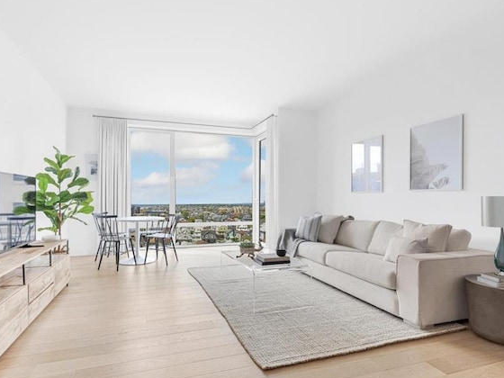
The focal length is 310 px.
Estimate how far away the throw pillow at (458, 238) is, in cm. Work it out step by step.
Edges: (447, 240), (470, 240)
True size ≈ 22.3 cm
Size in pixels = 470 - 447 = 23 px
Depth = focal length * true size / size in pixels = 310 * 22.3 / 23 = 300.6 cm
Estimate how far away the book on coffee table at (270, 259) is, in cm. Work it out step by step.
Edges: (254, 259), (290, 258)
True size ≈ 38.5 cm
Size in pixels = sqrt((290 - 254)^2 + (259 - 258)^2) = 36 px
Depth = focal length * true size / size in pixels = 310 * 38.5 / 36 = 331.5 cm
